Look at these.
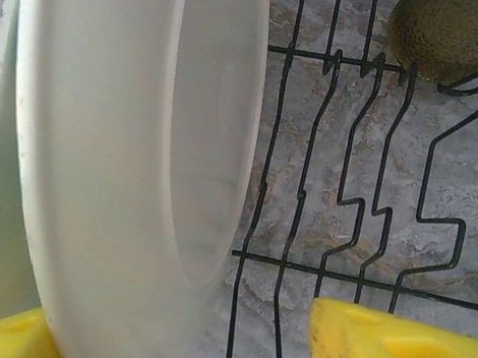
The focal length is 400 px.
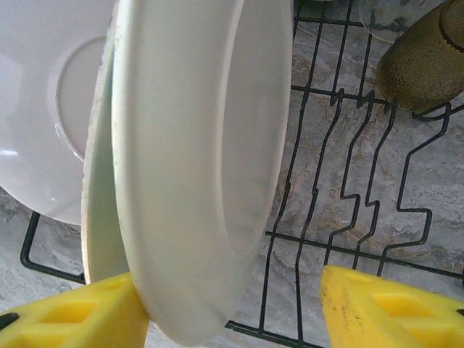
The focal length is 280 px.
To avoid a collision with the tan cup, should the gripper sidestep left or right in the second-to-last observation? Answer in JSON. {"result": "left"}
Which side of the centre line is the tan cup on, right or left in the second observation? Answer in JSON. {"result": "right"}
